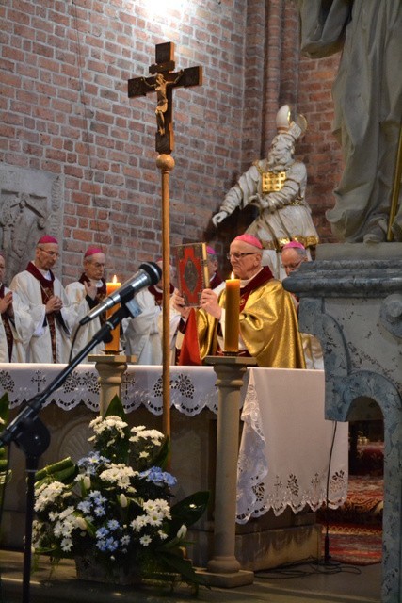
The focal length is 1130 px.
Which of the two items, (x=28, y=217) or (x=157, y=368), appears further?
(x=28, y=217)

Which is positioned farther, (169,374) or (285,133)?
(285,133)

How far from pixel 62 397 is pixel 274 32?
765 cm

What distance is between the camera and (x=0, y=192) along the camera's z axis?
31.8 ft

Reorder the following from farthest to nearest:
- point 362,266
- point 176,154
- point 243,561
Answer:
point 176,154, point 243,561, point 362,266

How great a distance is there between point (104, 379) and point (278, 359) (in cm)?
113

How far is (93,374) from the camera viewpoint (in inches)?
228

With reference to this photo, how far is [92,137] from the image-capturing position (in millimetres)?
10680

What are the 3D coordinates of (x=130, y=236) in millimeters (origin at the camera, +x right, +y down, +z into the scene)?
(-688, -638, 11031)

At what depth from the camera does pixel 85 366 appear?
586 centimetres

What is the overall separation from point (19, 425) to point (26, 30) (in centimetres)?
743

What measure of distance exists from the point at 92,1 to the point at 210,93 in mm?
1870

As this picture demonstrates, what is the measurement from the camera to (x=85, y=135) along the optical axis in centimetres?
1060

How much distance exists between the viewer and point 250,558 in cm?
540

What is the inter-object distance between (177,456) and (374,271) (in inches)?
65.5

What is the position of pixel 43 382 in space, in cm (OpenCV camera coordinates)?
(-83, 43, 596)

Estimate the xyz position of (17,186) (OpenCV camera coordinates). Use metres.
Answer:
(-1.59, -1.00, 9.83)

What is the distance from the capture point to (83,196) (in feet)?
34.6

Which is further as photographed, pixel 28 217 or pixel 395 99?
pixel 28 217

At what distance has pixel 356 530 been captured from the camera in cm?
699

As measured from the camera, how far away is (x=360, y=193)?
4.68 meters

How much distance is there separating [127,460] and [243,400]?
2.15 feet

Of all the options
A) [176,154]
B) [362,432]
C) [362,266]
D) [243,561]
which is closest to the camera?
[362,266]
